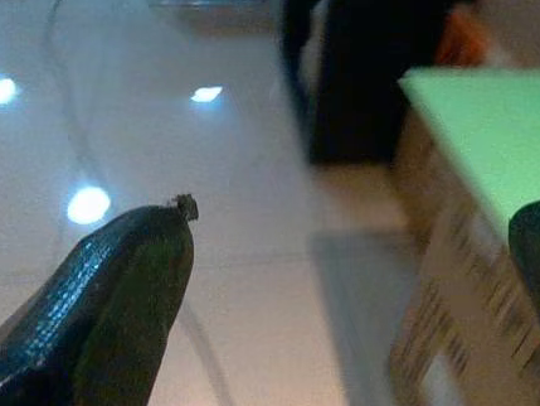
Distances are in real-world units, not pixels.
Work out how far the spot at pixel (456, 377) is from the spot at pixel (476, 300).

roughly 133 mm

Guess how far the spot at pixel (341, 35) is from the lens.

roughly 947 mm

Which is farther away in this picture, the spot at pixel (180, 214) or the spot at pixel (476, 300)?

the spot at pixel (476, 300)

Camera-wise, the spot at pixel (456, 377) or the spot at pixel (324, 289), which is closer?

the spot at pixel (456, 377)

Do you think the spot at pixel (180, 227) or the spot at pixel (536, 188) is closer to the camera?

the spot at pixel (180, 227)

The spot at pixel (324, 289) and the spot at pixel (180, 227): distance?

roughly 883 mm

